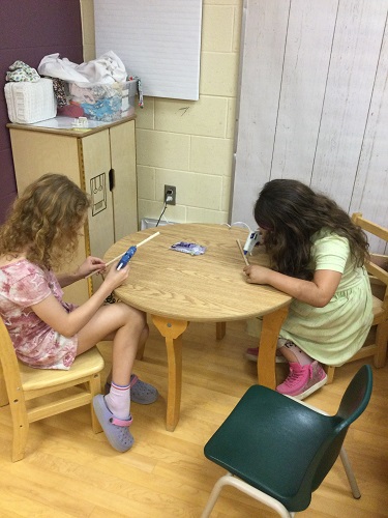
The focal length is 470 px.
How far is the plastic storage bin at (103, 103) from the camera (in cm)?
232.4
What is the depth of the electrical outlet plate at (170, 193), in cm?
272.9
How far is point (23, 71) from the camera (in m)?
2.105
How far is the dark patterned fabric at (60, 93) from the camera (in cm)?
232.0
